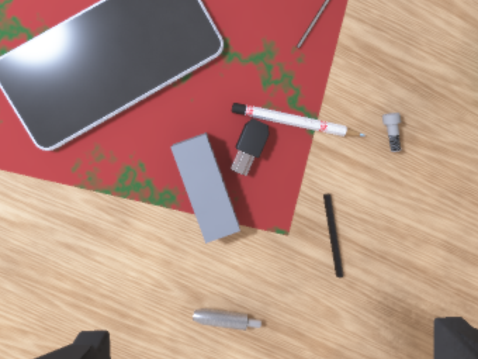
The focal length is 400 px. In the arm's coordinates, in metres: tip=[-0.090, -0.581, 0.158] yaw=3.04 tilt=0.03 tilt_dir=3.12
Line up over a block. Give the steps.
Block: pixel (205, 187)
Going straight down, the gripper lands at: (234, 185)
Gap right in the picture ≈ -0.020 m
Gap up in the picture ≈ 0.003 m
Picture right, in the arm's axes = (cos(yaw), sin(yaw)) = (cos(3.04), sin(3.04)) = (-0.995, 0.101)
Picture up, in the arm's axes = (-sin(yaw), cos(yaw)) = (-0.101, -0.995)
Move = gap right × picture right + gap up × picture up = -0.020 × (-0.995, 0.101) + 0.003 × (-0.101, -0.995) = (0.020, -0.005) m
New position = tip + move = (-0.090, -0.581) + (0.020, -0.005) = (-0.070, -0.586) m
Distance to move = √(0.020² + (-0.005)²) = 0.021 m
Lined up to begin with (within 0.02 m)? 0.021 ≥ 0.02, so no
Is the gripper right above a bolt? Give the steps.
Bolt: pixel (392, 130)
Going straight down, the gripper lands at: (234, 185)
Gap right in the picture ≈ 0.115 m
Gap up in the picture ≈ 0.038 m
Picture right, in the arm's axes = (cos(yaw), sin(yaw)) = (cos(3.04), sin(3.04)) = (-0.995, 0.101)
Picture up, in the arm's axes = (-sin(yaw), cos(yaw)) = (-0.101, -0.995)
Move = gap right × picture right + gap up × picture up = 0.115 × (-0.995, 0.101) + 0.038 × (-0.101, -0.995) = (-0.118, -0.026) m
New position = tip + move = (-0.090, -0.581) + (-0.118, -0.026) = (-0.208, -0.607) m
Distance to move = √((-0.118)² + (-0.026)²) = 0.121 m
Lined up (within 0.02 m)? 0.121 ≥ 0.02, so no
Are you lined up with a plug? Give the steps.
Plug: pixel (249, 145)
Going straight down, the gripper lands at: (234, 185)
Gap right in the picture ≈ 0.011 m
Gap up in the picture ≈ 0.030 m
Picture right, in the arm's axes = (cos(yaw), sin(yaw)) = (cos(3.04), sin(3.04)) = (-0.995, 0.101)
Picture up, in the arm's axes = (-sin(yaw), cos(yaw)) = (-0.101, -0.995)
Move = gap right × picture right + gap up × picture up = 0.011 × (-0.995, 0.101) + 0.030 × (-0.101, -0.995) = (-0.014, -0.029) m
New position = tip + move = (-0.090, -0.581) + (-0.014, -0.029) = (-0.104, -0.610) m
Distance to move = √((-0.014)² + (-0.029)²) = 0.032 m
Lined up (within 0.02 m)? 0.032 ≥ 0.02, so no
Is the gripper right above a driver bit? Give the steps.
Driver bit: pixel (333, 234)
Going straight down, the gripper lands at: (234, 185)
Gap right in the picture ≈ 0.071 m
Gap up in the picture ≈ -0.038 m
Picture right, in the arm's axes = (cos(yaw), sin(yaw)) = (cos(3.04), sin(3.04)) = (-0.995, 0.101)
Picture up, in the arm's axes = (-sin(yaw), cos(yaw)) = (-0.101, -0.995)
Move = gap right × picture right + gap up × picture up = 0.071 × (-0.995, 0.101) + (-0.038) × (-0.101, -0.995) = (-0.067, 0.045) m
New position = tip + move = (-0.090, -0.581) + (-0.067, 0.045) = (-0.157, -0.536) m
Distance to move = √((-0.067)² + 0.045²) = 0.081 m
Lined up (within 0.02 m)? 0.081 ≥ 0.02, so no
